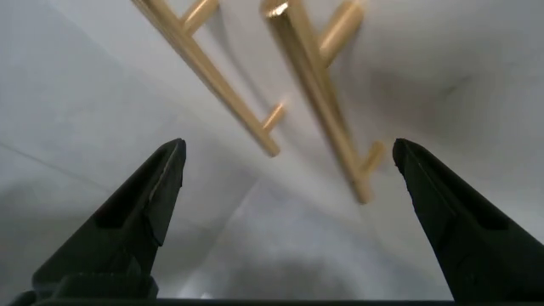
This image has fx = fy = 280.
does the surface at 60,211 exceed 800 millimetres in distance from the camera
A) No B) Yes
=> A
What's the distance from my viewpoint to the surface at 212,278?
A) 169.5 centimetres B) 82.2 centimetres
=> B
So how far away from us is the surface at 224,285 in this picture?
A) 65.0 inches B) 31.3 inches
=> B
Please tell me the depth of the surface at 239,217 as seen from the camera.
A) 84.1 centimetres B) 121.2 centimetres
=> A
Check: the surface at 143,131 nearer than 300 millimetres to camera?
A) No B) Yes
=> A
